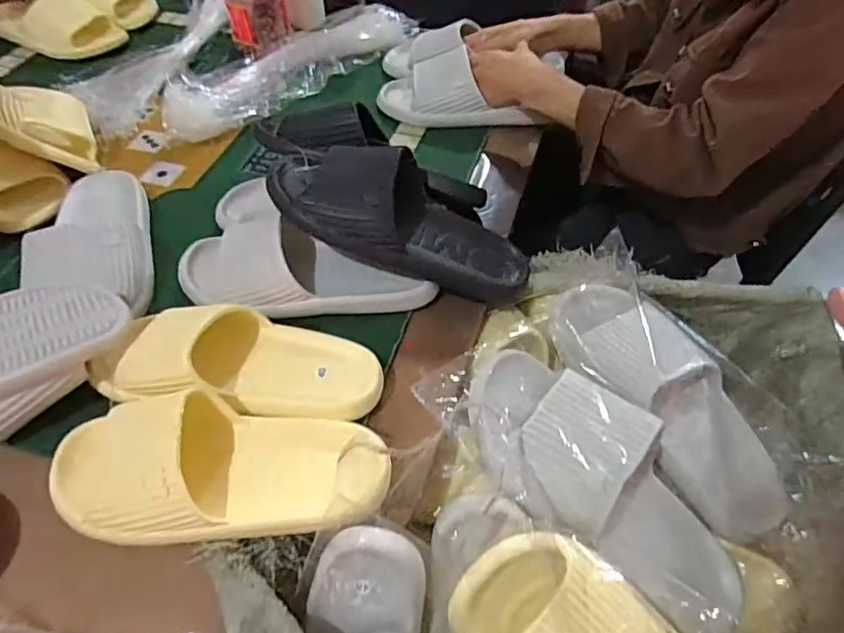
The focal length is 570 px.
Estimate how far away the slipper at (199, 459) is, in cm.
44.0
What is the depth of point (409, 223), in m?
0.539
